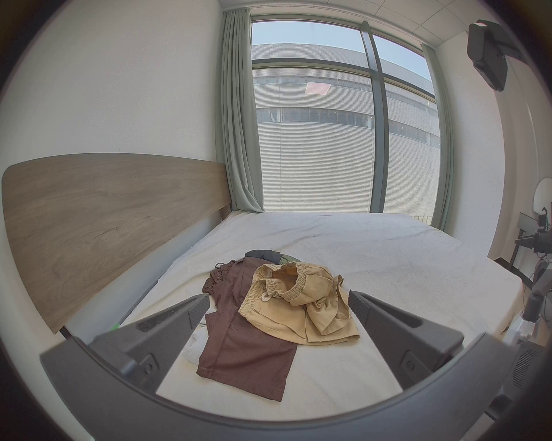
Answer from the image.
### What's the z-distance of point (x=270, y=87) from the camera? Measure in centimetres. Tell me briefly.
The range from the camera to point (x=270, y=87) is 122.0 cm.

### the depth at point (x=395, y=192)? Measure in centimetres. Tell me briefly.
In camera coordinates, point (x=395, y=192) has a depth of 139.3 cm.

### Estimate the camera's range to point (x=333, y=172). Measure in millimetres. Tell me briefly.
Looking through the camera, point (x=333, y=172) is about 1475 mm away.

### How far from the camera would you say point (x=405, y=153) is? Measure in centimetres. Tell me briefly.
Point (x=405, y=153) lies at roughly 126.0 cm from the camera.

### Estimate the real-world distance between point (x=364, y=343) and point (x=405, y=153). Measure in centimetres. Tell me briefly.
The real-world distance between point (x=364, y=343) and point (x=405, y=153) is approximately 191.9 cm.

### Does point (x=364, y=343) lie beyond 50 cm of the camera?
No

